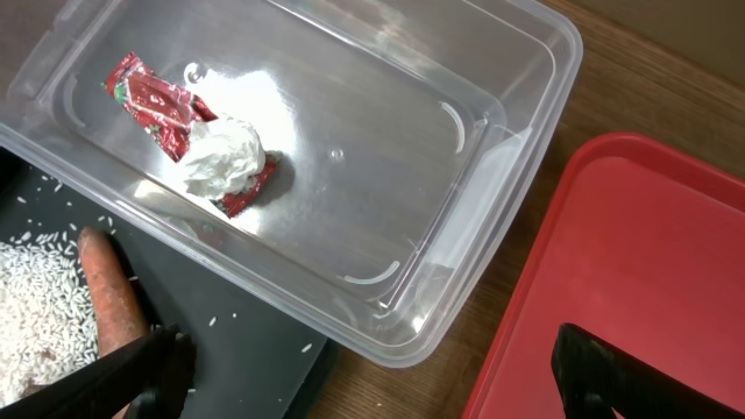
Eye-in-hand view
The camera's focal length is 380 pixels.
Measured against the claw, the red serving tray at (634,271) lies right.
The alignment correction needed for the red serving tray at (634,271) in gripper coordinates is 7.4 inches to the right and 3.4 inches down.
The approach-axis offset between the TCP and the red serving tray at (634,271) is 6.0 inches.
